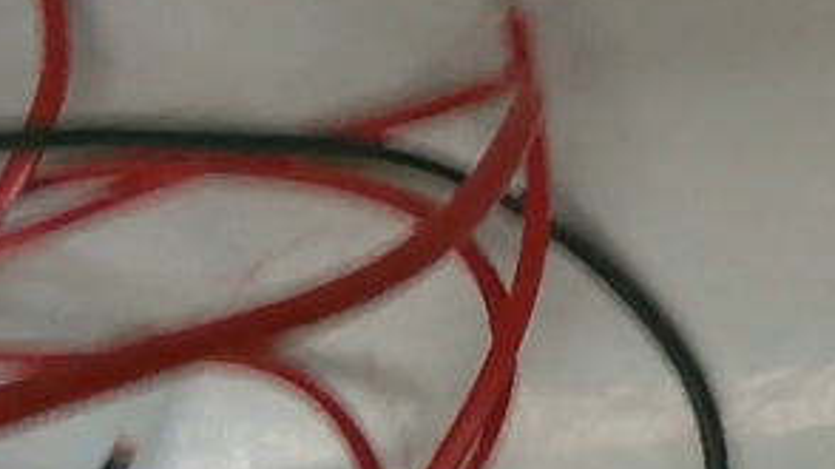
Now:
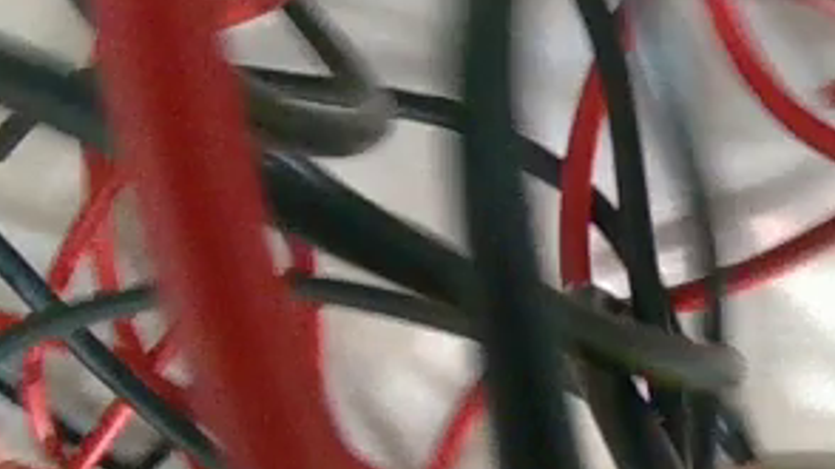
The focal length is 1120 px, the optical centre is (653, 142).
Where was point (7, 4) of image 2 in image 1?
out of view
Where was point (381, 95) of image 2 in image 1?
out of view
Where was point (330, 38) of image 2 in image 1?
out of view
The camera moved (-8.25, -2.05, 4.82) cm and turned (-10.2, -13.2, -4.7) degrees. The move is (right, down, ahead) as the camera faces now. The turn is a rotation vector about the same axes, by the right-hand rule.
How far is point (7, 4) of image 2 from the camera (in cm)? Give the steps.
Same point in image 1: out of view, so can't triangulate
Depth by eye ≈ 14.6 cm
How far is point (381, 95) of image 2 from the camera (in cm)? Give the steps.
Same point in image 1: out of view, so can't triangulate
Depth by eye ≈ 13.3 cm
